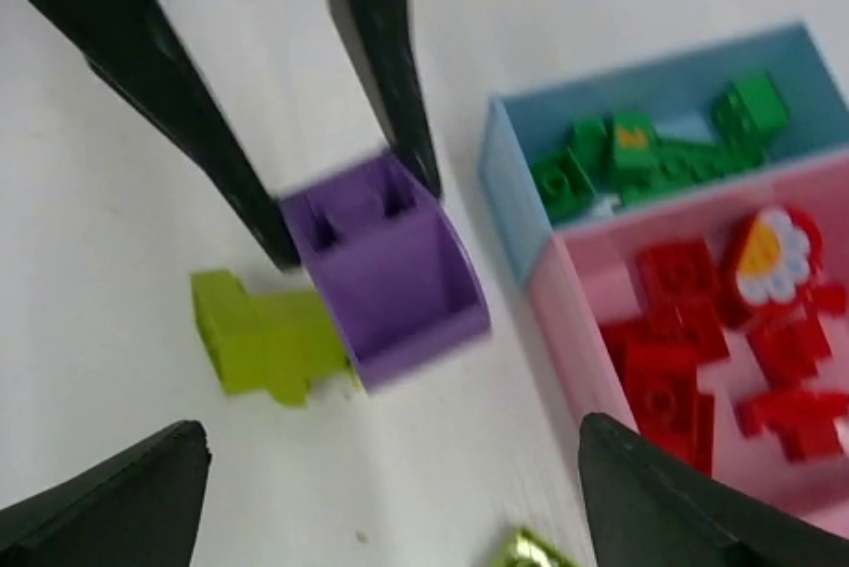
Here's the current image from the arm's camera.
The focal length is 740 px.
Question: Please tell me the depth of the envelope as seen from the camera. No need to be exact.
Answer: Not in view.

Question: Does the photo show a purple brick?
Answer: Yes.

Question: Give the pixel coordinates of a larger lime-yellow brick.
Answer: (266, 341)

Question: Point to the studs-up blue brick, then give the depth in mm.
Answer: No studs-up blue brick visible.

